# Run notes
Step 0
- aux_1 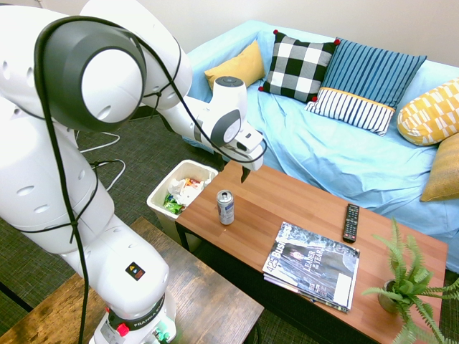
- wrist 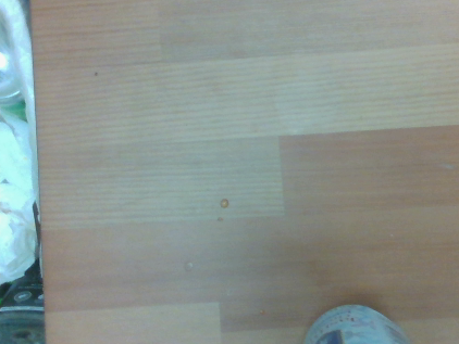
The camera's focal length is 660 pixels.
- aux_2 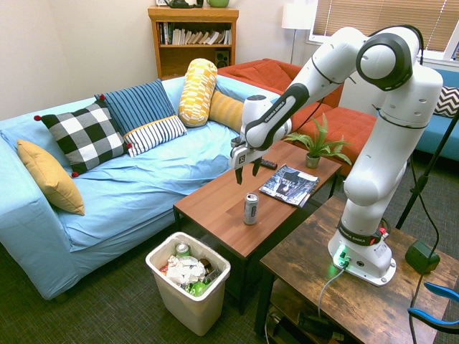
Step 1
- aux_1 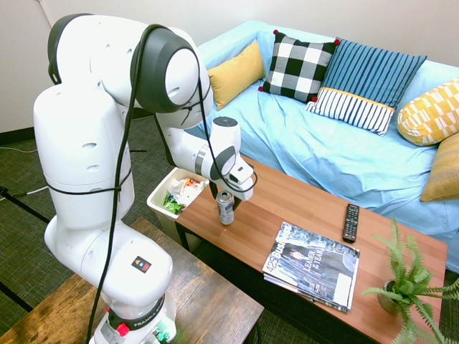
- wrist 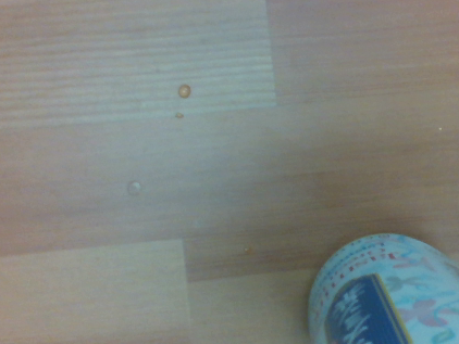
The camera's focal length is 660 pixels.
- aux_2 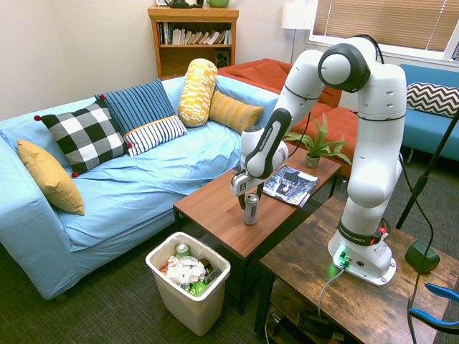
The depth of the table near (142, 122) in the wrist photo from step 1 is 24 centimetres.
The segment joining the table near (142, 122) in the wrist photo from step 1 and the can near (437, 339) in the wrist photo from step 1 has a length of 14 centimetres.
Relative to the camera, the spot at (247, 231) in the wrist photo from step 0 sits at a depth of 36 centimetres.
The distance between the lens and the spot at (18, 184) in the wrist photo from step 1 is 24 centimetres.
